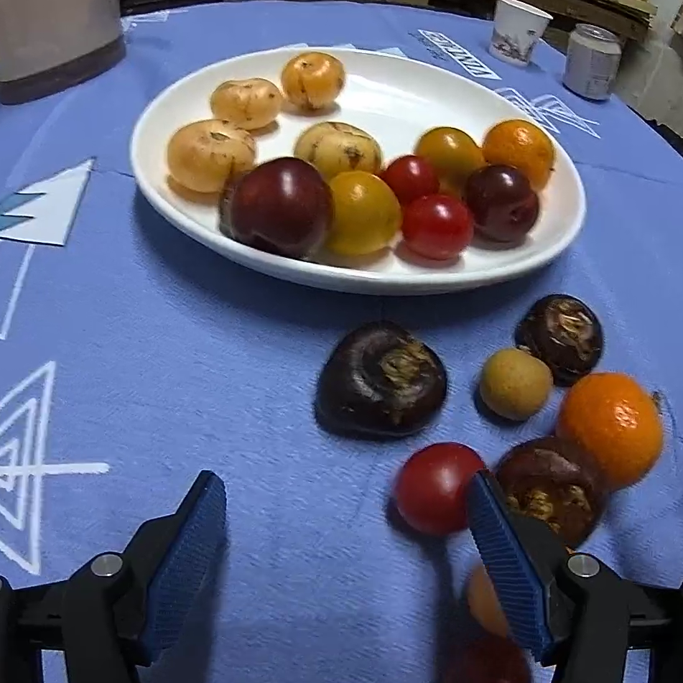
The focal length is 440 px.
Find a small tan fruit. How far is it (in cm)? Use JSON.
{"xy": [516, 384], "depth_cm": 15.4}
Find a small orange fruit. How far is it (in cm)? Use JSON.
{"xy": [485, 600], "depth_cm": 11.3}
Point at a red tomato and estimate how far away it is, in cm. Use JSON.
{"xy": [434, 486], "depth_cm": 12.5}
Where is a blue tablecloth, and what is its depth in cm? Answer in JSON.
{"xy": [215, 363], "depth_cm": 16.8}
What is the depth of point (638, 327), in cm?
20.7
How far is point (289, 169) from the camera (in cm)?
14.5
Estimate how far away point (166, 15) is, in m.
0.423
